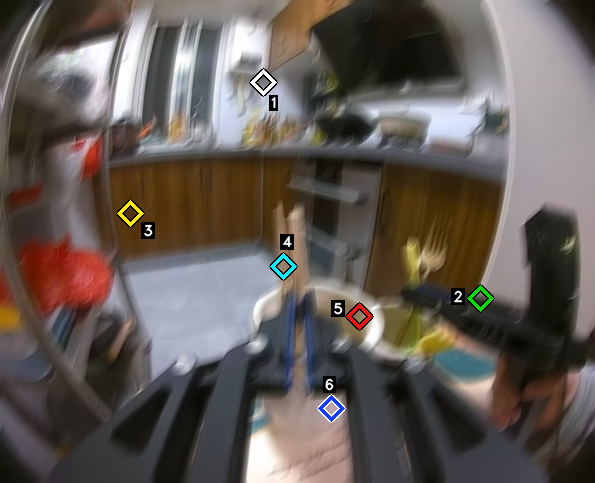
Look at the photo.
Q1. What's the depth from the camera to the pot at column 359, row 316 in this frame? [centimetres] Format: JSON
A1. {"answer_cm": 15.4}

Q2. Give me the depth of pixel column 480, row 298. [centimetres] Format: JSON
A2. {"answer_cm": 16.4}

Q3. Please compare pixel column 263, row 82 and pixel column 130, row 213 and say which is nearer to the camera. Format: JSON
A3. {"answer": "pixel column 130, row 213"}

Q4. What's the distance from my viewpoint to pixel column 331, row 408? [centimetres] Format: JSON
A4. {"answer_cm": 11.7}

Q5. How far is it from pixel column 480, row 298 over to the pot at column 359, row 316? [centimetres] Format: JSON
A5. {"answer_cm": 12.9}

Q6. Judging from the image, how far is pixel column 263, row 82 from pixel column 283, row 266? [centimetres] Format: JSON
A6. {"answer_cm": 223.7}

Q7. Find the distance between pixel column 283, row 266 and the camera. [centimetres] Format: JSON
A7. {"answer_cm": 14.4}

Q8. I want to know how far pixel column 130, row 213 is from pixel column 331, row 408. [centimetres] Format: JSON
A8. {"answer_cm": 157.6}

